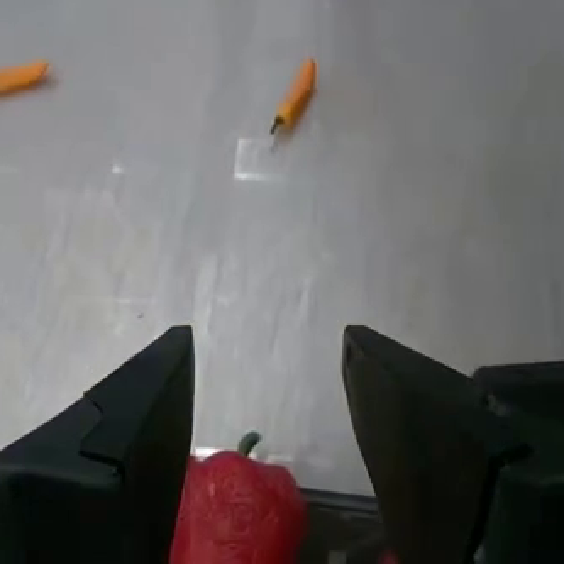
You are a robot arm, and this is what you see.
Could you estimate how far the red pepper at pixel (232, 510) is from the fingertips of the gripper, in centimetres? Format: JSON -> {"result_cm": 9.7}
